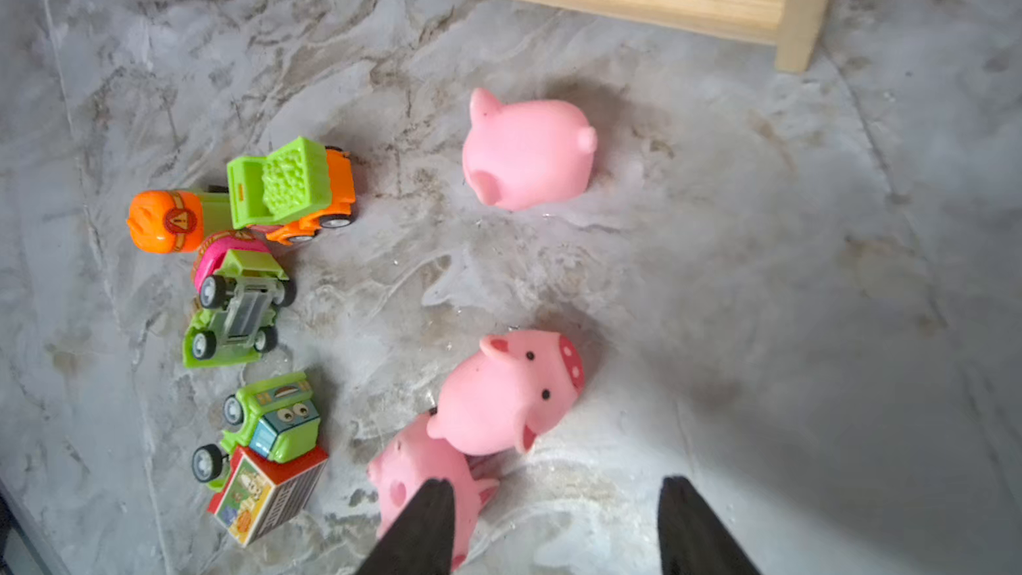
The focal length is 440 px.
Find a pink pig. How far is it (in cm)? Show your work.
Pixel: (529, 147)
Edge pixels: (463, 144), (592, 164)
Apparent size = √((592 − 463)² + (164 − 144)²) = 131 px
True size ≈ 4.1 cm
Distance = focal length × true size ÷ apparent size = 440 × 4.1 ÷ 131 = 13.8 cm
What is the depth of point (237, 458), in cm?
16.8
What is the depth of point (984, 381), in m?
0.107
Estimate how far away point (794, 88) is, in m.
0.126
